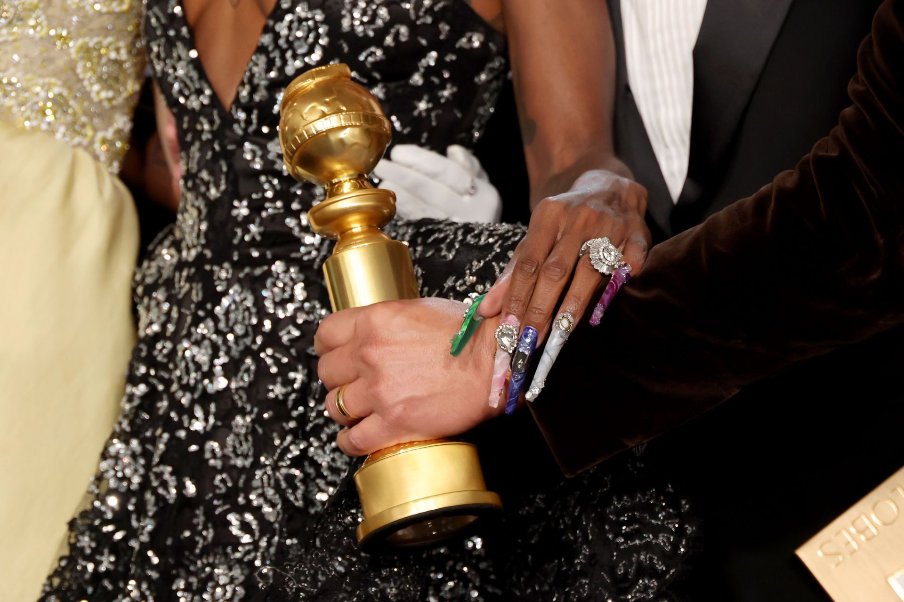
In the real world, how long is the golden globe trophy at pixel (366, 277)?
Approx. 28.9 cm

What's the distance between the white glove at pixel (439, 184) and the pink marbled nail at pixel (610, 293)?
Approx. 28.9 cm

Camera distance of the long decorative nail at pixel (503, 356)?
Approx. 68.8 cm

